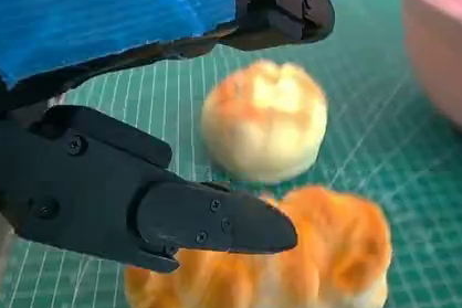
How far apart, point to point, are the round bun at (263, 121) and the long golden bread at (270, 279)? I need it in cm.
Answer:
9.3 centimetres
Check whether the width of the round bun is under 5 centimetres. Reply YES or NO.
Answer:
NO
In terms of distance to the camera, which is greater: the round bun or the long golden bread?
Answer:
the round bun
